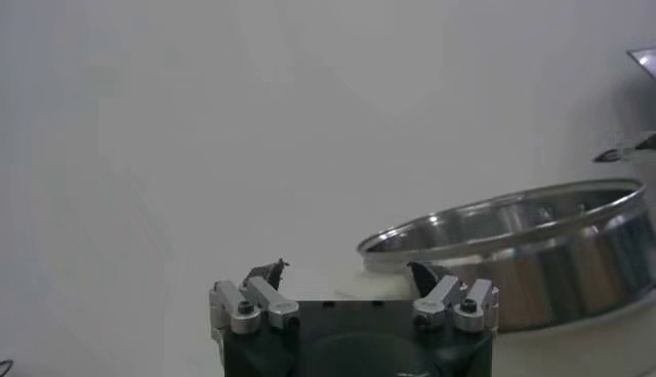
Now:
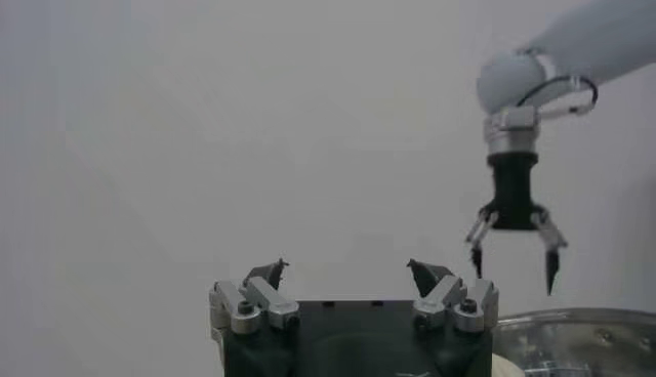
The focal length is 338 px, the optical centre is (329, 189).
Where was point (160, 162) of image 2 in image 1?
[109, 69]
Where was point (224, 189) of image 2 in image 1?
[184, 99]
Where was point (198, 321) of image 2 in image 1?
[166, 234]
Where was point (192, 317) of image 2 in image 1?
[159, 230]
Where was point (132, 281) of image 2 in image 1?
[92, 196]
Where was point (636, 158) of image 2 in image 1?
[589, 73]
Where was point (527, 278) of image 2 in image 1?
[485, 185]
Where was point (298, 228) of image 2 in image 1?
[264, 140]
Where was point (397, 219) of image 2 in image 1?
[363, 131]
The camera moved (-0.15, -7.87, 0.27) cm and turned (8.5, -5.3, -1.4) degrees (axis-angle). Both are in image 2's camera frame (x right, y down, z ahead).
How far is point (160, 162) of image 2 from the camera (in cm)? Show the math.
In image 1: (109, 69)
Lens distortion: small
Corrected for the turn = (109, 69) rotated by (-8.5, 5.3, 1.4) degrees = (161, 123)
Parallax in y = 123 - 162 = -39 px
Pixels from centre = 123 - 189 = -66 px
Depth = (focal length * move down - pixels from centre * move ahead) / parallax = (338 * (-7.87) - (-66) * 0.27) / (-39) = (-2660.06 - (-17.82)) / (-39) = -2642.24 / (-39) = 67.7 cm
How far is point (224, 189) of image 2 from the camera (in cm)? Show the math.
In image 1: (184, 99)
Lens distortion: small
Corrected for the turn = (184, 99) rotated by (-8.5, 5.3, 1.4) degrees = (225, 150)
Parallax in y = 150 - 189 = -39 px
Pixels from centre = 150 - 189 = -39 px
Depth = (focal length * move down - pixels from centre * move ahead) / parallax = (338 * (-7.87) - (-39) * 0.27) / (-39) = (-2660.06 - (-10.53)) / (-39) = -2649.53 / (-39) = 67.9 cm
